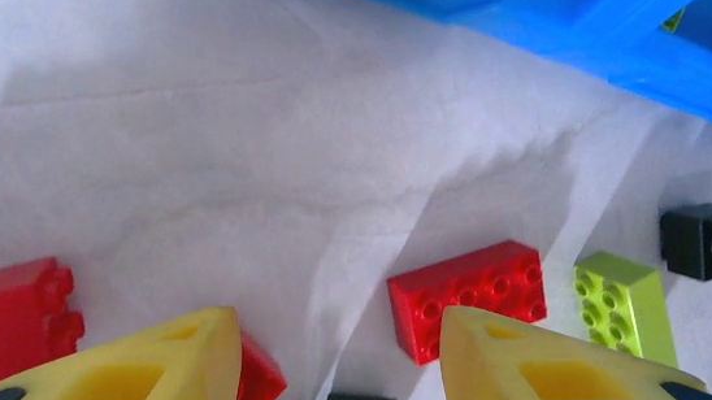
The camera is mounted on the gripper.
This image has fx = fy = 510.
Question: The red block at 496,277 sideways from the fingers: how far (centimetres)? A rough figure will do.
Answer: right: 7

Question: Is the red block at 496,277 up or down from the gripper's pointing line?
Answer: down

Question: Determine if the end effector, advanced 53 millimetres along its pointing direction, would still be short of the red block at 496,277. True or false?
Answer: true

